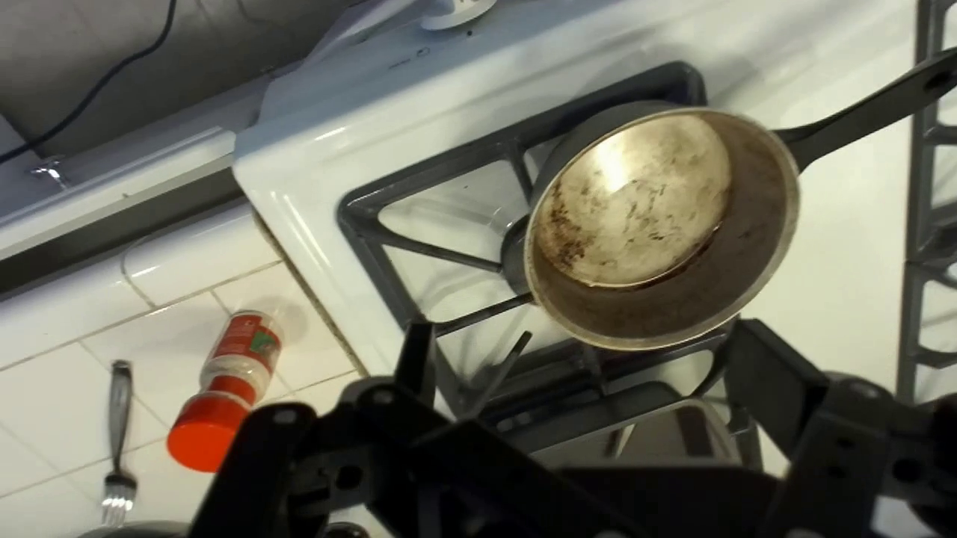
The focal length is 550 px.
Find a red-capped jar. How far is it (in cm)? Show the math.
Position in the image: (229, 385)
Edge pixels: (188, 468), (267, 314)
Size in the image = √((267 − 188)² + (468 − 314)²) = 173 px
Actual size ≈ 12.0 cm
Distance from the camera = focal length × actual size ÷ size in the image = 550 × 12.0 ÷ 173 = 38.2 cm
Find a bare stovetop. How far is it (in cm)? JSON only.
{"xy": [845, 246], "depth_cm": 45.1}
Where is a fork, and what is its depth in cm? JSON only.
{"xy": [117, 427], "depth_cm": 44.9}
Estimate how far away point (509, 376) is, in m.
0.498
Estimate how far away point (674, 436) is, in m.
0.501
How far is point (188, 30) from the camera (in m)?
1.154
